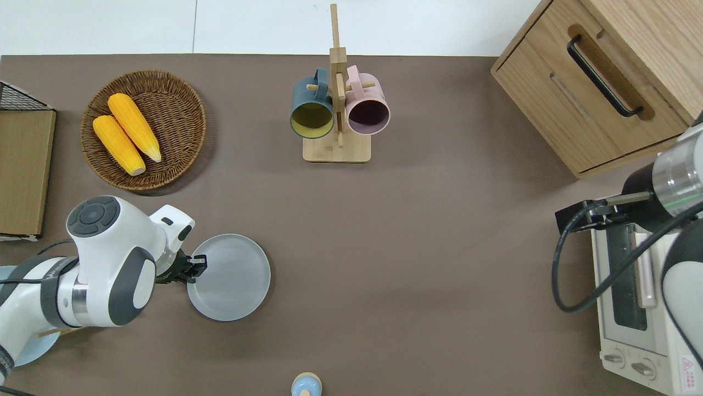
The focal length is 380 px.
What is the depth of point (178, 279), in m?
0.785
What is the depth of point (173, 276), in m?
0.705
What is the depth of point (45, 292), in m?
0.500
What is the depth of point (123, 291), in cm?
51.2
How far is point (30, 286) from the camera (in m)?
0.502
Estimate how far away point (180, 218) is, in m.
0.676
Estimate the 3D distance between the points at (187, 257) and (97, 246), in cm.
23.7
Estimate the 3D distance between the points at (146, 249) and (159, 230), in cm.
5.5
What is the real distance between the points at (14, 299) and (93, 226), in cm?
13.4
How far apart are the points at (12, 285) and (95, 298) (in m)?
0.111
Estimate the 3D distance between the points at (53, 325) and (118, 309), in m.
0.099
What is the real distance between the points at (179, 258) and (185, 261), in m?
0.029
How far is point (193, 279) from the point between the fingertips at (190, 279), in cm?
2.8
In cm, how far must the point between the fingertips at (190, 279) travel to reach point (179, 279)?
5.1
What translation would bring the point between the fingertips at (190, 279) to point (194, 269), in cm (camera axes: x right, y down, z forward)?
2.6, -2.9, -4.6
